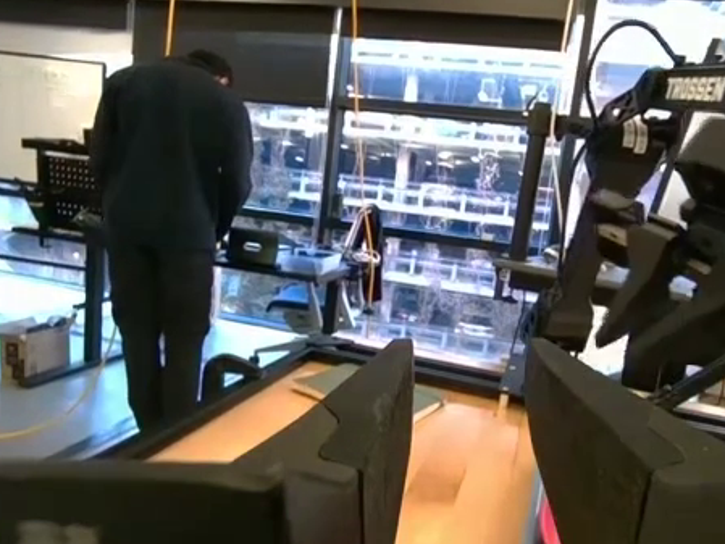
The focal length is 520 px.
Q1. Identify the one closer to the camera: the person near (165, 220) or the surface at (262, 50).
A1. The person near (165, 220) is closest.

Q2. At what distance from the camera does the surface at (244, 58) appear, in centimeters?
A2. 320.2cm, roughly.

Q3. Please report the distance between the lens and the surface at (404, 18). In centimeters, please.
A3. It's about 288.4cm away.

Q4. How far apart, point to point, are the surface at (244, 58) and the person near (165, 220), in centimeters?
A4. 180.6cm or so.

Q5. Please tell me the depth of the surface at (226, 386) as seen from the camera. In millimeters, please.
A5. Roughly 707mm.

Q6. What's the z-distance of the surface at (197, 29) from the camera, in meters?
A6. Looks like 3.266m.

